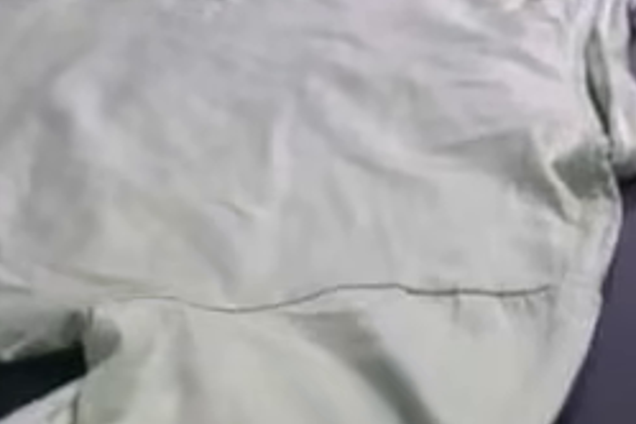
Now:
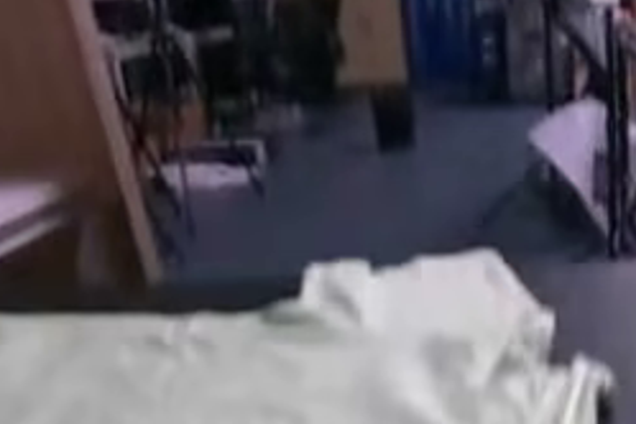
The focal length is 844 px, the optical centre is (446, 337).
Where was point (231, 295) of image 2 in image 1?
out of view
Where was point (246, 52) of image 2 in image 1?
out of view
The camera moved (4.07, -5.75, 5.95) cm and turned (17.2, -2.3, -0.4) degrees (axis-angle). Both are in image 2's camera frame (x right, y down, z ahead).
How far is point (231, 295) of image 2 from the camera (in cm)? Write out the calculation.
Same point in image 1: out of view, so can't triangulate
Depth: about 67.4 cm
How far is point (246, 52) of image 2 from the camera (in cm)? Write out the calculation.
Same point in image 1: out of view, so can't triangulate
Depth: about 609.6 cm
